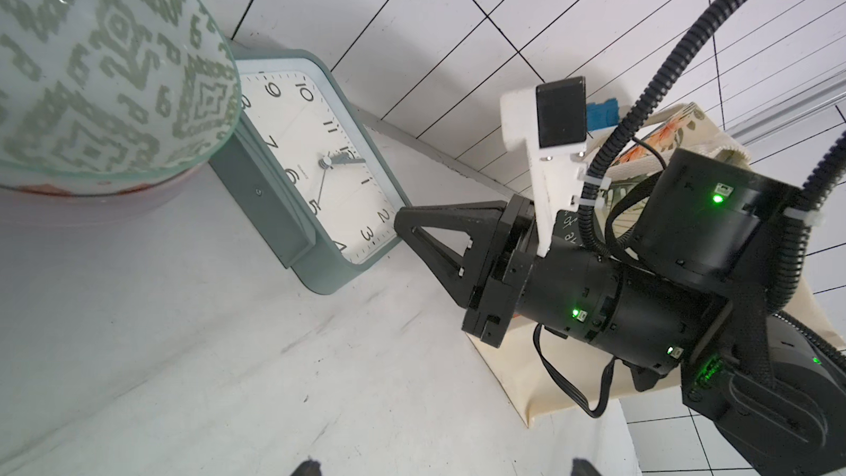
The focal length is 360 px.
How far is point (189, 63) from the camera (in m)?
0.163
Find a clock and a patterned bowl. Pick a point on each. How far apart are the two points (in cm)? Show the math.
Clock: pixel (301, 169), depth ~ 23.0 cm
Patterned bowl: pixel (75, 82), depth ~ 14.9 cm
Difference across the image ~ 6.4 cm
Depth difference = 23.0 - 14.9 = 8.1 cm
Straight-line distance = sqrt(difference across the image**2 + depth difference**2) = sqrt(6.4**2 + 8.1**2) = 10.3 cm
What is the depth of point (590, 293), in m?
0.220
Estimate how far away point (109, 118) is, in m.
0.153
